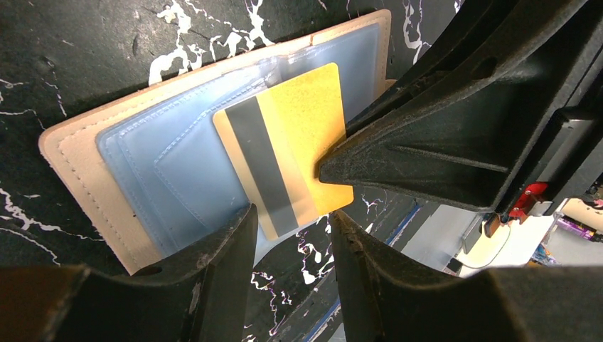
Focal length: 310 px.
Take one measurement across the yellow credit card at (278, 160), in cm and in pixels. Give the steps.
True size ≈ 5.5 cm
Endpoints: (239, 178), (345, 130)
Size in the image = sqrt((345 - 239)^2 + (178 - 130)^2) = 116 px
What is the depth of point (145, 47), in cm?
9.2
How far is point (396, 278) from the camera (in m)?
0.063
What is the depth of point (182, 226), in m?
0.123
